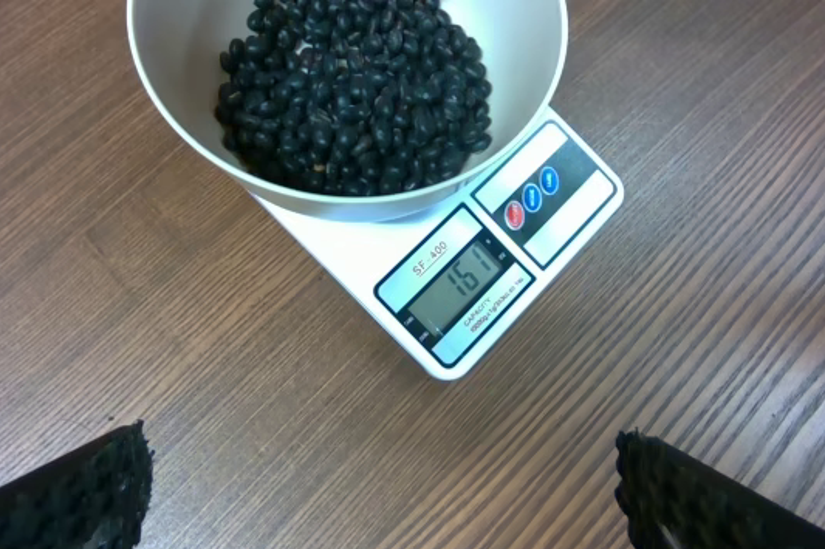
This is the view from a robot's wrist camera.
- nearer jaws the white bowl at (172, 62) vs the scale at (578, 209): The white bowl
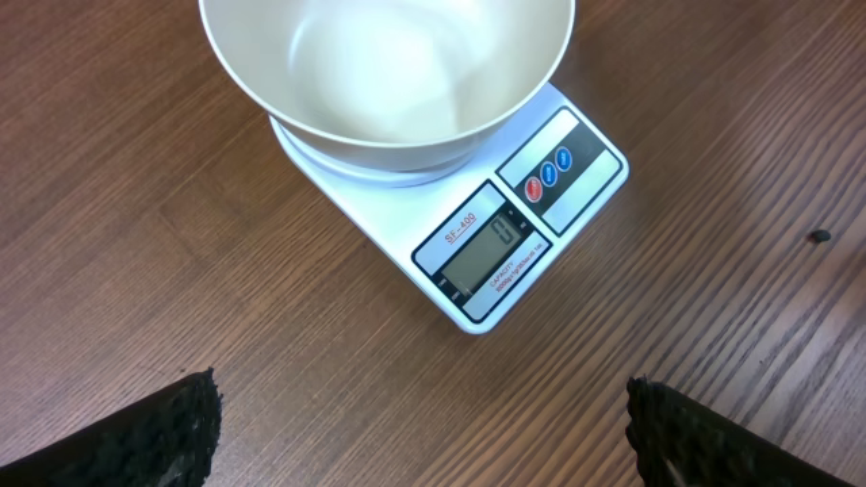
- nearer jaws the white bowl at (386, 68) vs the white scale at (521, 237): The white scale
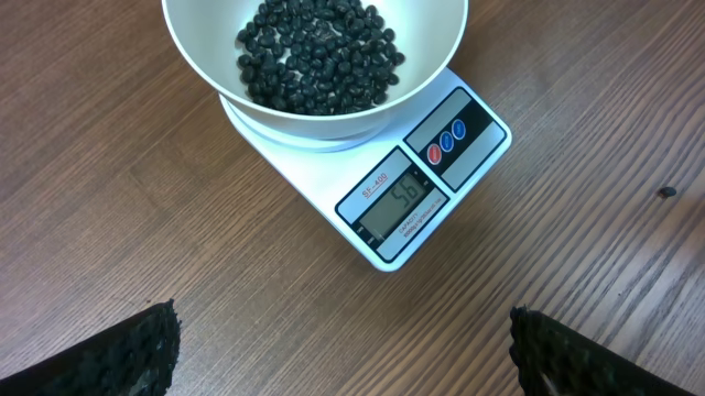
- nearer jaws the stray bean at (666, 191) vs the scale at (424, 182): The scale
